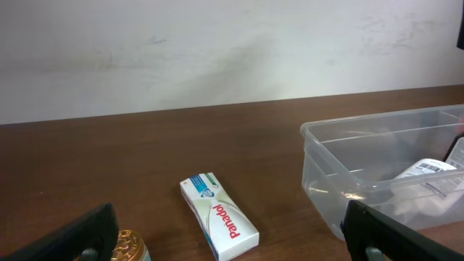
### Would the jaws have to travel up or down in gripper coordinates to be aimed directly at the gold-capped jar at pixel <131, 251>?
The gripper should go down.

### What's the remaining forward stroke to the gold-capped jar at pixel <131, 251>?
I'd say 0.070 metres.

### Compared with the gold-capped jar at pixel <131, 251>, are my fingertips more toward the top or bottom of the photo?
The fingertips are closer to the top edge than the gold-capped jar at pixel <131, 251>.

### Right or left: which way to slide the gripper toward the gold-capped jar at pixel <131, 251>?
For the gold-capped jar at pixel <131, 251>, it's left.

